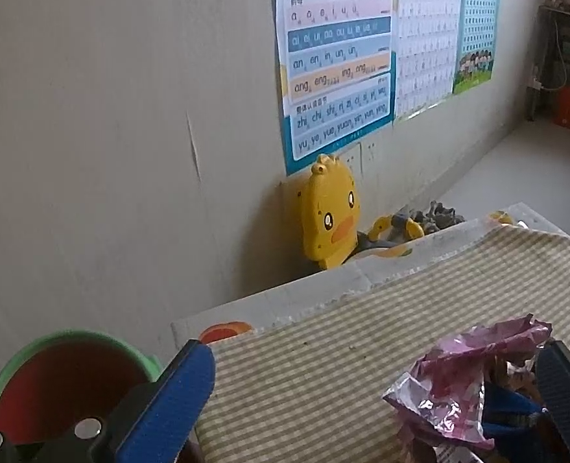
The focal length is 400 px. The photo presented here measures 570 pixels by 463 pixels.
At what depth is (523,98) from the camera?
6.116 ft

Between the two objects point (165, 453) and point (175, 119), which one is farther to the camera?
point (175, 119)

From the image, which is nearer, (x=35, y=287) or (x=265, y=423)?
(x=265, y=423)

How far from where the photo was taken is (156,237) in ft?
2.053

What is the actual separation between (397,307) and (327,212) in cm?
40.0

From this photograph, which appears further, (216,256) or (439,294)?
(216,256)

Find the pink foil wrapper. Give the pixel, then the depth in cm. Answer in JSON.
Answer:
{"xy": [460, 402], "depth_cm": 21.8}

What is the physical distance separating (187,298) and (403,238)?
0.519 metres

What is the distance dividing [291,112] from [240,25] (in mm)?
210

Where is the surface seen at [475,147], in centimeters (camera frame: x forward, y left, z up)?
(150.7, -78.4, 35.9)

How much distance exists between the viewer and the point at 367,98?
88.6cm

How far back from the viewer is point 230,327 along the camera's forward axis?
1.381 feet

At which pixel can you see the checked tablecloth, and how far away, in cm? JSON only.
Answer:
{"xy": [311, 382], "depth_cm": 35.3}

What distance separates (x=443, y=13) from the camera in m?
0.974

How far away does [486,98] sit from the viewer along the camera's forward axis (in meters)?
1.434

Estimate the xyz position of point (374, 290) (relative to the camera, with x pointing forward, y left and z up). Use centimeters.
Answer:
(43.8, -10.0, -6.6)

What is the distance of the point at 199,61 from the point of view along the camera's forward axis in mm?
560

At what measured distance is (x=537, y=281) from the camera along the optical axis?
0.408 metres

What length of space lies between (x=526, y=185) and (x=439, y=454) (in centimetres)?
153.7
